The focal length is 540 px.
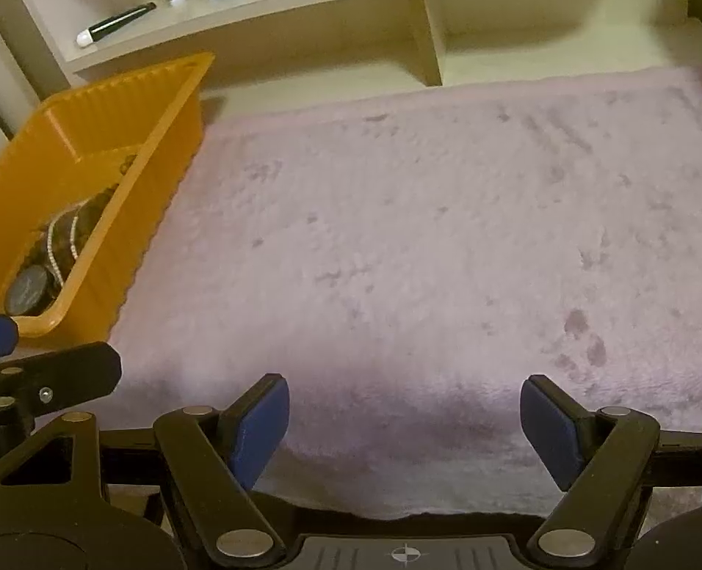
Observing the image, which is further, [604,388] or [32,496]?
[604,388]

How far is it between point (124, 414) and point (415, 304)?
184 millimetres

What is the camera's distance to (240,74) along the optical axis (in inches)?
20.27

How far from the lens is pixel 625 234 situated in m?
0.27

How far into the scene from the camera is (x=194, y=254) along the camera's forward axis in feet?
1.18

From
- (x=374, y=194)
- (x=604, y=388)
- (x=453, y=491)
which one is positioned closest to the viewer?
(x=604, y=388)

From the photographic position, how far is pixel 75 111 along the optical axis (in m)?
0.46

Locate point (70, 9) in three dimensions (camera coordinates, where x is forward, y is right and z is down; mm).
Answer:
(435, -280, -260)

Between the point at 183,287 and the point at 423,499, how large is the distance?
0.20 metres

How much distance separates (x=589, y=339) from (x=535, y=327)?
0.03 meters

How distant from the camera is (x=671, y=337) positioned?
22.7cm

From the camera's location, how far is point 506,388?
0.24 metres

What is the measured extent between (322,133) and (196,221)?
114 millimetres

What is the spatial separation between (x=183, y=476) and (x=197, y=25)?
414 millimetres

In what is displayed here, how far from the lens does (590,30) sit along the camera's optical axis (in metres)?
0.41

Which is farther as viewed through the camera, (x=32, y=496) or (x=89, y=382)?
(x=89, y=382)

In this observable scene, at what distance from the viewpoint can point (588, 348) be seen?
24.0 centimetres

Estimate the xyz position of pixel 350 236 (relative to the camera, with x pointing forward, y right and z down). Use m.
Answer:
(0.327, 0.000, -0.029)

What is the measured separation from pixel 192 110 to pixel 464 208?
231 mm

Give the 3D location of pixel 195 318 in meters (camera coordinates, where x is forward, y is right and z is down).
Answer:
(0.324, -0.094, 0.021)

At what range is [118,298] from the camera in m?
0.34

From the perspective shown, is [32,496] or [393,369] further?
[393,369]

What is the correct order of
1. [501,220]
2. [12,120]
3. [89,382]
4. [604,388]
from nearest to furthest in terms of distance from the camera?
[89,382] < [604,388] < [501,220] < [12,120]
